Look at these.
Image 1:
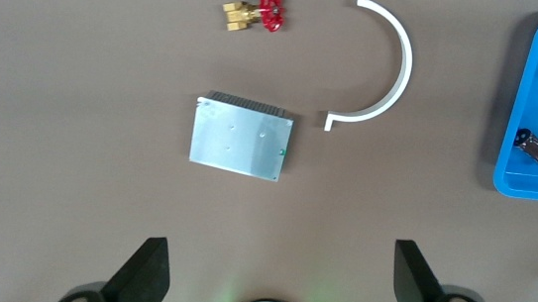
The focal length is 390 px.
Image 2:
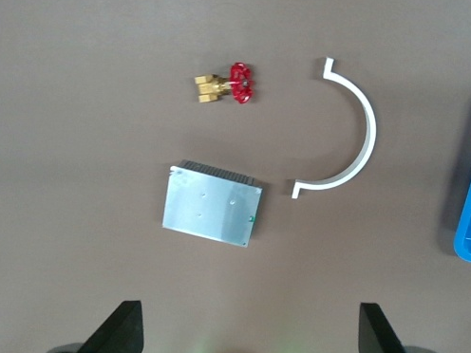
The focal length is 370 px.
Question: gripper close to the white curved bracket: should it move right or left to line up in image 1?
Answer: right

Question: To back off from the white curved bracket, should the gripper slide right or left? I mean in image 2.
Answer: left

